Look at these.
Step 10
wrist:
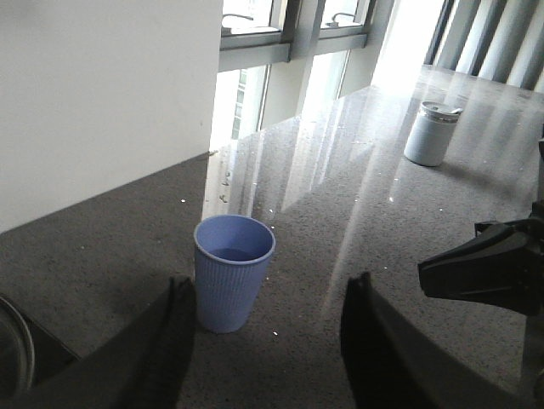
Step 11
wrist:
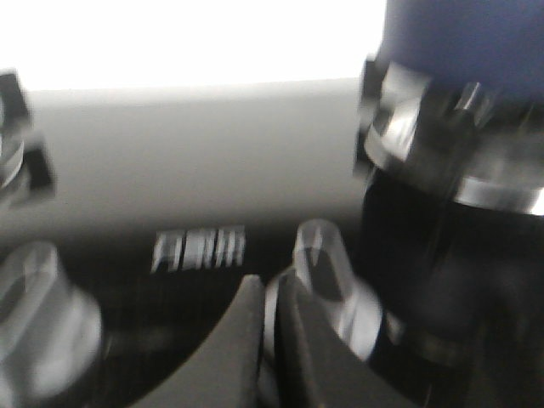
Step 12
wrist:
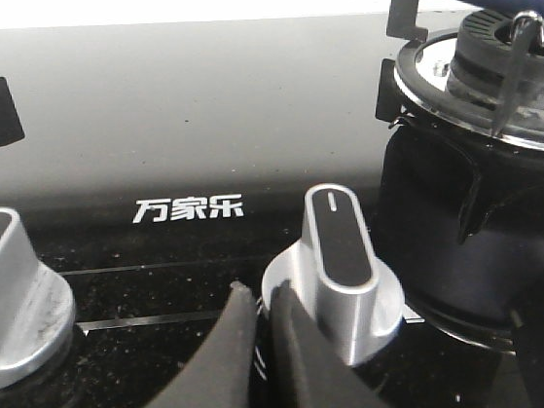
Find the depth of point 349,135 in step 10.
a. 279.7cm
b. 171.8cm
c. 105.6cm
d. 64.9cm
c
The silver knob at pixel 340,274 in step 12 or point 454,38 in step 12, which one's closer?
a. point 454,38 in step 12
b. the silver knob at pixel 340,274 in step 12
b
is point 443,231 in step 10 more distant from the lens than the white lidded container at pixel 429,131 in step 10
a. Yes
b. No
b
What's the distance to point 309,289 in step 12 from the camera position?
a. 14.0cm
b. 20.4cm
a
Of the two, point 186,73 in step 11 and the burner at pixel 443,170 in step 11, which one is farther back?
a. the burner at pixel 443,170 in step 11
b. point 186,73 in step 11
b
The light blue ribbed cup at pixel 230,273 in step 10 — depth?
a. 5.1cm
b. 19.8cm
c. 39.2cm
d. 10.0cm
c
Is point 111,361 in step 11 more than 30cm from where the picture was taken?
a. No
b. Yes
a
